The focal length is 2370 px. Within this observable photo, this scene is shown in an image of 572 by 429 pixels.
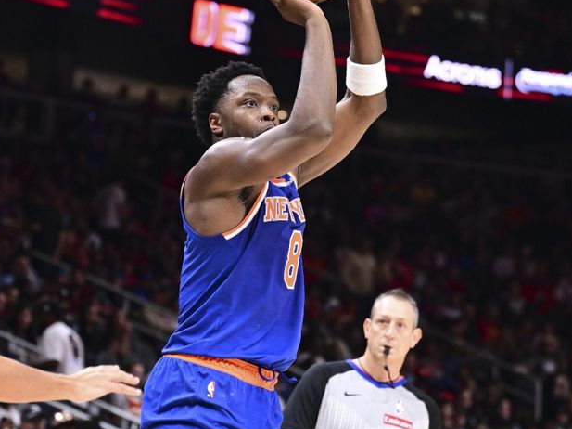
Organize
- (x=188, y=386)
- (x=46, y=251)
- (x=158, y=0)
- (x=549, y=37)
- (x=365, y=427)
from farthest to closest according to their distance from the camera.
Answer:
(x=549, y=37) → (x=158, y=0) → (x=46, y=251) → (x=365, y=427) → (x=188, y=386)

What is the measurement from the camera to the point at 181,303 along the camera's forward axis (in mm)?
8410

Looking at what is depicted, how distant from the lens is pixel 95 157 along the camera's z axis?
35075 millimetres

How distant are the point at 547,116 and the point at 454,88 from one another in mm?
5454

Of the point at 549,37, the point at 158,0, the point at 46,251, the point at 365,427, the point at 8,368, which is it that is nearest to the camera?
the point at 8,368

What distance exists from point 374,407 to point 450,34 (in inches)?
1207

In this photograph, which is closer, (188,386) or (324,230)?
(188,386)

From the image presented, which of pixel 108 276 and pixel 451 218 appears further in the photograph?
pixel 451 218

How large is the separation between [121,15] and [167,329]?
8.29m

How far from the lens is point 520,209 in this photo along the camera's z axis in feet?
138

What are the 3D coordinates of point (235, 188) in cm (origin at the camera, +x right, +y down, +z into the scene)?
(-17, -9, 799)

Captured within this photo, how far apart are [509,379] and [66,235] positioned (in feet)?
26.1

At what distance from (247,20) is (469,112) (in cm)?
1275

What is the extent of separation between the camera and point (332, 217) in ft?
124

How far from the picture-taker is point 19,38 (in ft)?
135

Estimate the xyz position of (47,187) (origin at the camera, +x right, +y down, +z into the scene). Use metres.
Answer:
(-2.99, -0.34, 29.73)

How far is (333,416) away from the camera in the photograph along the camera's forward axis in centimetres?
1126

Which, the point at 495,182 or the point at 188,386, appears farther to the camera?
the point at 495,182

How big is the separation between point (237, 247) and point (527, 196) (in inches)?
1402

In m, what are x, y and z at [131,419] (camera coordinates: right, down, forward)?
(-1.27, 1.67, 19.36)

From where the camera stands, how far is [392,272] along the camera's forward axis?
3545cm

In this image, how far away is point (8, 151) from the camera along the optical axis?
32380mm

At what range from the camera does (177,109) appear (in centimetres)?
4084
